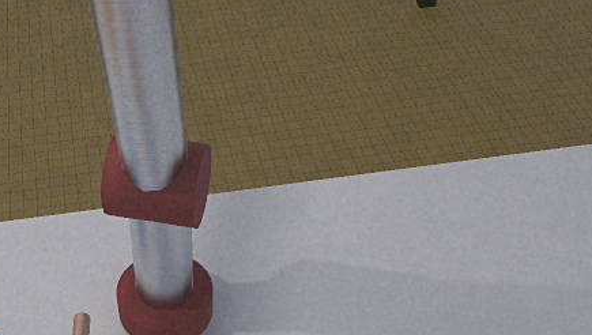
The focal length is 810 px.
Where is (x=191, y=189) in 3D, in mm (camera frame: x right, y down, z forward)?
(-76, 16, 590)

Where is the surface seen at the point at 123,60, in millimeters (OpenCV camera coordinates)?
(-103, -64, 480)

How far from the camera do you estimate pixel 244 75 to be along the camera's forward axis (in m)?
2.209

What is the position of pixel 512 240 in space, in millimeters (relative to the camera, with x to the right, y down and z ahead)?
(211, 72, 837)

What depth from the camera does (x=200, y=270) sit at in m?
0.733

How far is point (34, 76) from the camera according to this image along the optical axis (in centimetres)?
214.6

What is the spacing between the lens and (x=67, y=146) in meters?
1.959

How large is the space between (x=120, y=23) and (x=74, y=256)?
1.245 ft

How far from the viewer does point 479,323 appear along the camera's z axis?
760 millimetres

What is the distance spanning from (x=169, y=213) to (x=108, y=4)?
197 millimetres

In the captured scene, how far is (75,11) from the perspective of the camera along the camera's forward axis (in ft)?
7.815

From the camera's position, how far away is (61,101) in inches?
81.90

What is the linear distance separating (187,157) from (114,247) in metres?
0.233

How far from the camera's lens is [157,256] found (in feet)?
2.126

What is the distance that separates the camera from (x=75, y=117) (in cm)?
203.8
